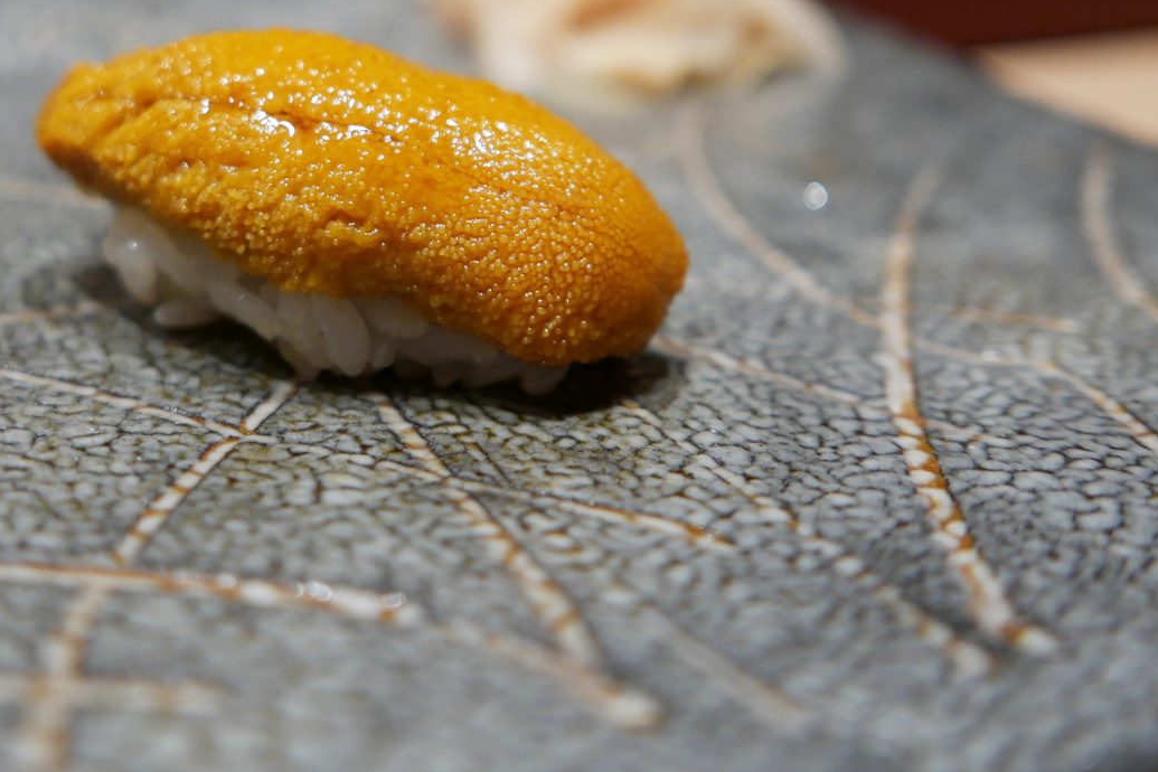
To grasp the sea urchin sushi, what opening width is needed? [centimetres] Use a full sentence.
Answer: The span of the sea urchin sushi from edge to edge is 3.0 centimetres.
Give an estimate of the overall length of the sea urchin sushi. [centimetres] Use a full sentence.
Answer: In the real world, the longest dimension of the sea urchin sushi is about 6.0 centimetres.
